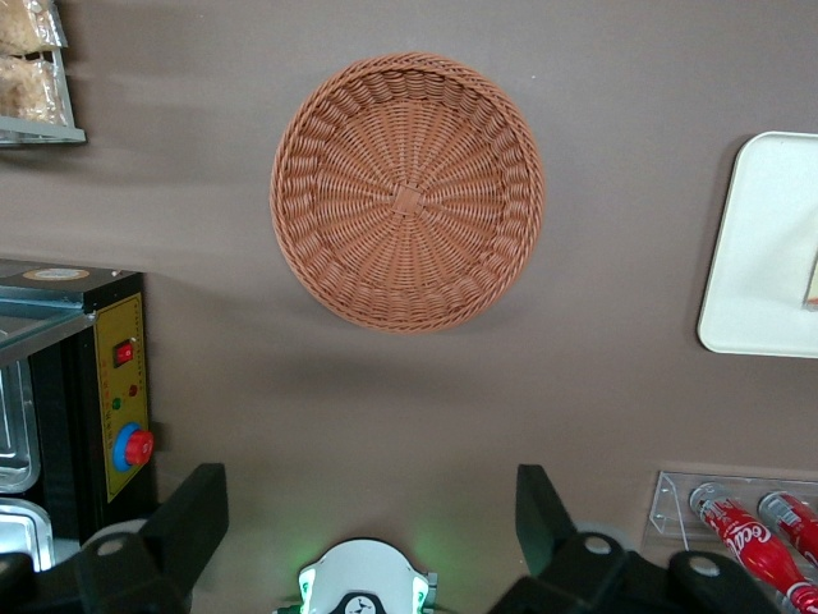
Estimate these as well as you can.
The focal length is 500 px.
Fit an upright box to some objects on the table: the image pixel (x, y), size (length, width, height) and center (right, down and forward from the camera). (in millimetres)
round wicker basket: [408, 189]; [283, 283, 59]; [-2, -118, 558] mm

